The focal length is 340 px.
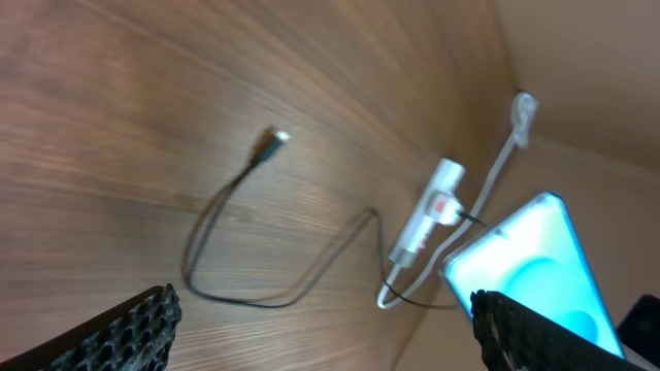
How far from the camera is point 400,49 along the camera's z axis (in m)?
0.373

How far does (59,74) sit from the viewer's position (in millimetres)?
179

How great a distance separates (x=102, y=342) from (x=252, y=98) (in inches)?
8.88

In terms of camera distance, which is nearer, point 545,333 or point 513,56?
point 545,333

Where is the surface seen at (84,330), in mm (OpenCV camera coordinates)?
(-49, 28, 65)

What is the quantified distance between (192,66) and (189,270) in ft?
0.568

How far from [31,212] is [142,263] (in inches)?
3.30

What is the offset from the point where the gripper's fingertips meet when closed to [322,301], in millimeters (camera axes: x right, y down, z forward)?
(-12, 134, 391)

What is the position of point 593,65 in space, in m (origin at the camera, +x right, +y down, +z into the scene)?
(0.405, -0.187, 0.510)

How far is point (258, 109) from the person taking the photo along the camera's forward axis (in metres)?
0.276

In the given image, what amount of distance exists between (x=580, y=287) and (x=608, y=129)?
0.664 meters

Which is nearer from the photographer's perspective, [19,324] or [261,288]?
[19,324]

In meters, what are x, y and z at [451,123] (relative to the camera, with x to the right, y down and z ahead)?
(0.195, -0.102, 0.540)

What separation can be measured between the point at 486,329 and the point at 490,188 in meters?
0.844

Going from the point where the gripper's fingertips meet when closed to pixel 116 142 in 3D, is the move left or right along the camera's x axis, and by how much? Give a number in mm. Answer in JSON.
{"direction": "left", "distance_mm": 136}

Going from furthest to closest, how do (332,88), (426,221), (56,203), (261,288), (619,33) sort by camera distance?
(426,221)
(619,33)
(261,288)
(332,88)
(56,203)

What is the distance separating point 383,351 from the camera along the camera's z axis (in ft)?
2.644

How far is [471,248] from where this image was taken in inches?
6.47

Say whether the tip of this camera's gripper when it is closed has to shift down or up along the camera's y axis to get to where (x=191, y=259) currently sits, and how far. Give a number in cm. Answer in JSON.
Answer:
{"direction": "down", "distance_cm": 3.0}

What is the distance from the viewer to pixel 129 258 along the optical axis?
25.0 cm

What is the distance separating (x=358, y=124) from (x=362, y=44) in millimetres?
84

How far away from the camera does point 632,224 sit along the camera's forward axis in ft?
2.388

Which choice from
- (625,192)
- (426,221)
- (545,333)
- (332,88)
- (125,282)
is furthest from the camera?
(625,192)

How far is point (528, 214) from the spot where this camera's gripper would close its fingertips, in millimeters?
120

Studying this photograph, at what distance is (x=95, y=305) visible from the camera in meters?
0.247

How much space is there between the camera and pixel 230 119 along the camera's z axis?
0.261 m
